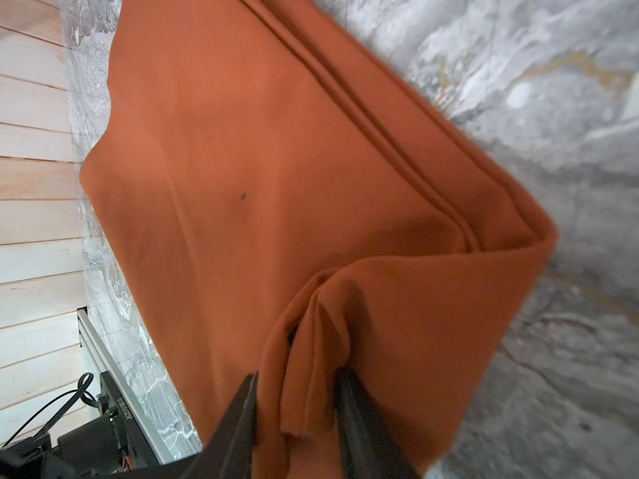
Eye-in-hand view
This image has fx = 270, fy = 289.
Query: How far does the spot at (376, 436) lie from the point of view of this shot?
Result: 6.9 centimeters
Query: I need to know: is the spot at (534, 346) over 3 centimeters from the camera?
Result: yes
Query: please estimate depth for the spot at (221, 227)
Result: 13.8 centimeters
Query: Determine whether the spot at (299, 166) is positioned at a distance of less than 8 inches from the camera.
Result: yes
